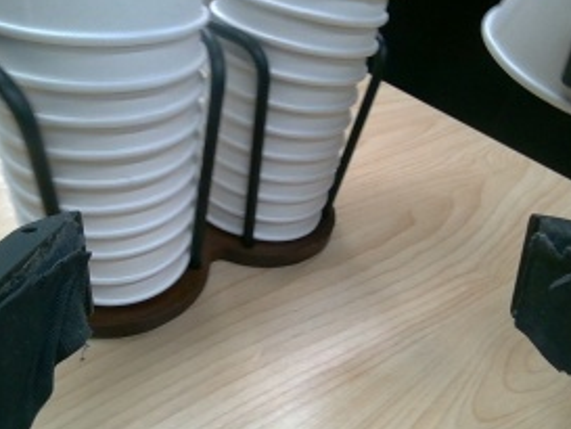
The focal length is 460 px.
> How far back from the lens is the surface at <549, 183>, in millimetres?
434 millimetres
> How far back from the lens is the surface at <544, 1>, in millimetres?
171 millimetres
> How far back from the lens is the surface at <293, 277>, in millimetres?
272 millimetres
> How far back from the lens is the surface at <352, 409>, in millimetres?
210 millimetres
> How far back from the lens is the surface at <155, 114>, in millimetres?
164 millimetres
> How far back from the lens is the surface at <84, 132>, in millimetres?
155 millimetres
